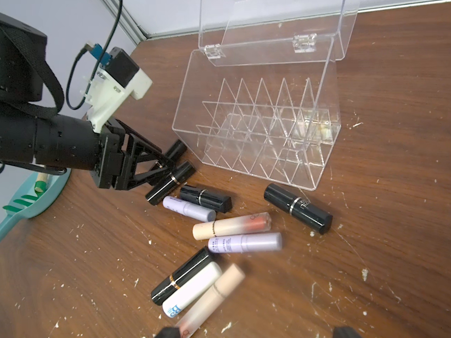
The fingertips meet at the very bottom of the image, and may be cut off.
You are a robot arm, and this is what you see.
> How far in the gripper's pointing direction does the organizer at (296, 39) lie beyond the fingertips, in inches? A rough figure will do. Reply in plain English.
The approach depth from the fingertips to the organizer at (296, 39) is about 8 in.
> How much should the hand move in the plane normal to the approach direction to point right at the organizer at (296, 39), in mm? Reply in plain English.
To line the gripper up with the organizer at (296, 39) in its own frame, it should move 47 mm to the right and 118 mm up.
